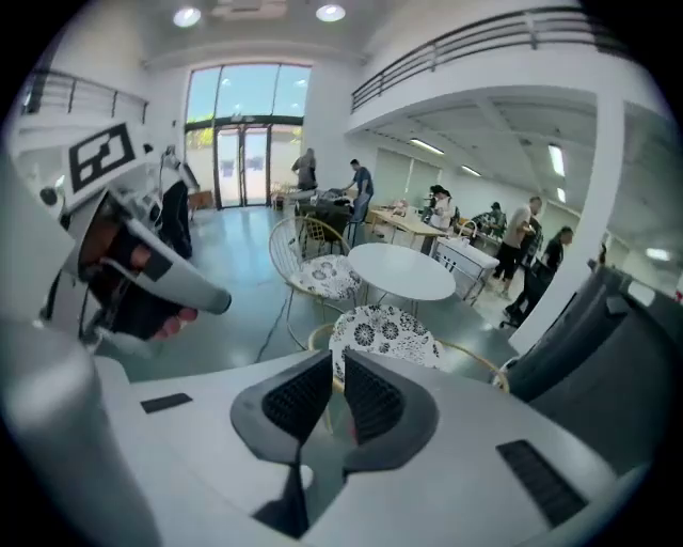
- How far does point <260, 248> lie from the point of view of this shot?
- 215 cm
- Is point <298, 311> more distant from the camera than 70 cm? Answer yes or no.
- Yes
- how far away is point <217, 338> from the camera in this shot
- 97 cm
